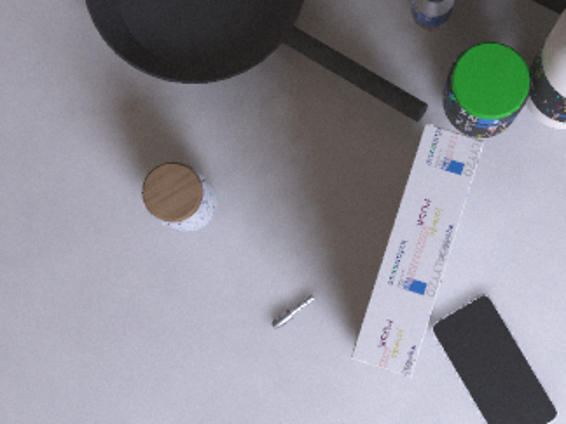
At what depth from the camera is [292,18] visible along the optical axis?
127.7 centimetres

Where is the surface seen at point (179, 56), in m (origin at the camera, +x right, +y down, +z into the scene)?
(-0.113, -0.169, 1.320)

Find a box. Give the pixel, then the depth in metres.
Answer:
(418,250), 0.982 metres

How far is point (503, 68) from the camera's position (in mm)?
1178

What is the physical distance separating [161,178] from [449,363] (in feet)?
1.178

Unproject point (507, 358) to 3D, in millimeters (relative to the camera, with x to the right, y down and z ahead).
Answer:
(237, 155, 1260)

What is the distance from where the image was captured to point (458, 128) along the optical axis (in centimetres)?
127.6

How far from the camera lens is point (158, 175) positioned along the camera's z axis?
1204 mm

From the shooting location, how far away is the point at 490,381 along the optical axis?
1260 mm

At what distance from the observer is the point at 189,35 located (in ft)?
4.335

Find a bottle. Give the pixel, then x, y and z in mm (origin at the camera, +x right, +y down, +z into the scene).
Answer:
(434,0), at (153, -215, 1210)

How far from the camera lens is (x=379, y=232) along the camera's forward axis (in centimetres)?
129.1

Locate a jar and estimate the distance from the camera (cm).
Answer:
(179, 196), 120.1 cm

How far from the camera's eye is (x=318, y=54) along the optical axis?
1261 millimetres
